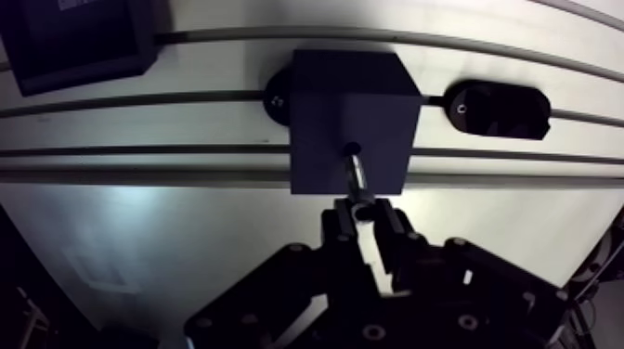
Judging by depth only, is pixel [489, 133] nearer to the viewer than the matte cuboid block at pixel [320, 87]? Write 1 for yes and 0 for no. 0
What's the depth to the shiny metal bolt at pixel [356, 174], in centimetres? 18.8 centimetres.
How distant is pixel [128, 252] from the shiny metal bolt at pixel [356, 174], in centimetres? 31.1 centimetres.
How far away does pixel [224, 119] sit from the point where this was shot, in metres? 0.277 metres.
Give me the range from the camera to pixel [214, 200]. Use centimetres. 32.0 centimetres.
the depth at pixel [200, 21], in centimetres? 22.5 centimetres.
